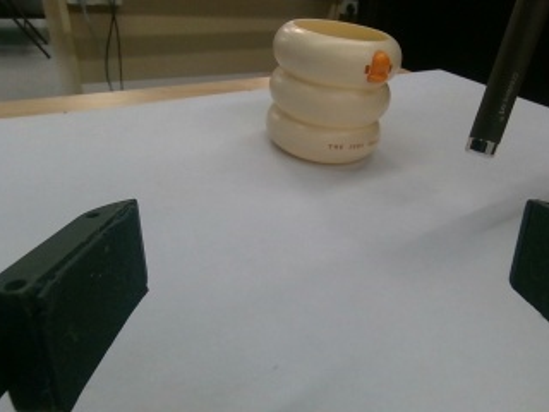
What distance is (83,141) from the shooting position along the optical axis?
11.89 inches

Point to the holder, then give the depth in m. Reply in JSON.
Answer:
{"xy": [333, 91], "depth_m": 0.275}

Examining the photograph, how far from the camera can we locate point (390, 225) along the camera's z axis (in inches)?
9.74

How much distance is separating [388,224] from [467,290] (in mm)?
65

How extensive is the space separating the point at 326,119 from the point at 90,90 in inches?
55.50

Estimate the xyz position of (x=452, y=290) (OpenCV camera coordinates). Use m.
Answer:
(0.099, 0.047, 0.203)

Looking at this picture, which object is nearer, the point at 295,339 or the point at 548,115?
the point at 295,339

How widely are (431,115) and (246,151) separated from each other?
24.9 cm

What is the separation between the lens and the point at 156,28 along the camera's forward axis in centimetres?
139.0

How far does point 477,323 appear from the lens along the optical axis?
0.185 meters

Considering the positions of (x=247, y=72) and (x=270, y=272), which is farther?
(x=247, y=72)

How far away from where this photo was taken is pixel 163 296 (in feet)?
0.600

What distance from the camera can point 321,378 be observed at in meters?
0.155

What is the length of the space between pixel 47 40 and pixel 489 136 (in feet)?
11.646

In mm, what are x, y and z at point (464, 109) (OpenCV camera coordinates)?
(243, -124, 464)

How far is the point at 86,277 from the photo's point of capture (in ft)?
0.217

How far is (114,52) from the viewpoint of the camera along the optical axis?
4.486 feet

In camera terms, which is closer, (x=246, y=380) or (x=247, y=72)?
(x=246, y=380)
